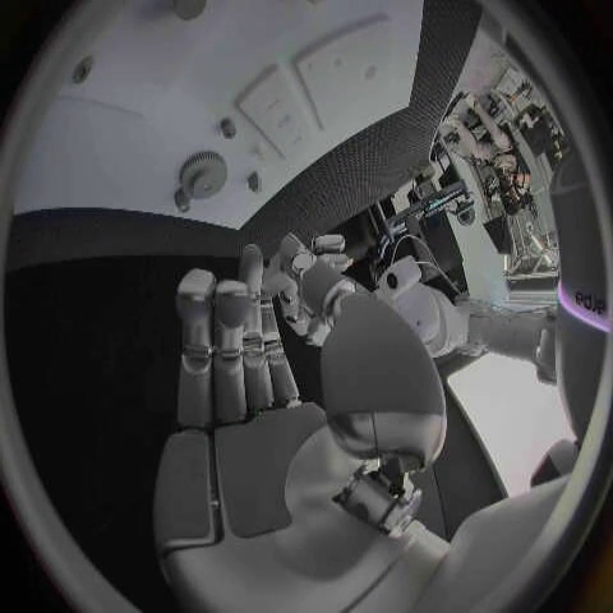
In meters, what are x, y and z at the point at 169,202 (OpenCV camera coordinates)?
(-0.182, -0.114, 0.181)

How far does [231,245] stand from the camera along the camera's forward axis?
0.411m

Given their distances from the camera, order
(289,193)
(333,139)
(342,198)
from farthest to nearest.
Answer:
(342,198) → (289,193) → (333,139)

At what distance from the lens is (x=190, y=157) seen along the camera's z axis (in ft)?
0.483

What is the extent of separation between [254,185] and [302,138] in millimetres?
88

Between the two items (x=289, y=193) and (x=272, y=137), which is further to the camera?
(x=289, y=193)

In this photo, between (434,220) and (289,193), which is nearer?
(289,193)

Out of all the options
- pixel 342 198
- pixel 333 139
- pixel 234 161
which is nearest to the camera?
pixel 234 161

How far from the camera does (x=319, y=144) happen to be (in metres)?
0.230

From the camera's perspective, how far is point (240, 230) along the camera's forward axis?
0.366 m

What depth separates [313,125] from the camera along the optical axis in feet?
0.613

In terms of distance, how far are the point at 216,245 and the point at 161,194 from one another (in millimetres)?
207

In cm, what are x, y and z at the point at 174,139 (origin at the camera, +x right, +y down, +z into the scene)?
(-13.0, -13.6, 11.6)

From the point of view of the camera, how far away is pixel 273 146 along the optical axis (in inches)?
7.63

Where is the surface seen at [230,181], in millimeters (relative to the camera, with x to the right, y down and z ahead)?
(-105, -147, 219)

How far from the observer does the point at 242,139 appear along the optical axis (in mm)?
165

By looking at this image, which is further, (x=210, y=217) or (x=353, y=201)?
(x=353, y=201)

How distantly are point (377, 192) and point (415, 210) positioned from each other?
0.574 meters

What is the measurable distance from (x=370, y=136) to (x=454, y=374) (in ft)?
7.084

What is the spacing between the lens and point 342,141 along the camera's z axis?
238 mm

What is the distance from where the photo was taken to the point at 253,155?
0.196m

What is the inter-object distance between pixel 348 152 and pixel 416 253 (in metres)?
0.832

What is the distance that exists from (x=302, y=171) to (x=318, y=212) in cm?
20.6
